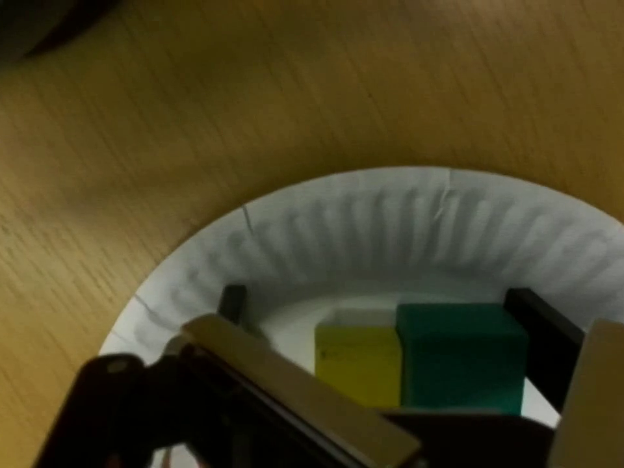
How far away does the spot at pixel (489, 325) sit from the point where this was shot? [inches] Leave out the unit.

5.8

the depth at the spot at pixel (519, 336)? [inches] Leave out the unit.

5.6

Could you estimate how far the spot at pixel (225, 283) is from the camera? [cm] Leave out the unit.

16.0

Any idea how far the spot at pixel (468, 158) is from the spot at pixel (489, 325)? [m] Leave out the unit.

0.052

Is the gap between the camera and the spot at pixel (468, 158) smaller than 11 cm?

No

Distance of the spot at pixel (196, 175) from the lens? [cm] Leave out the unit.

15.6

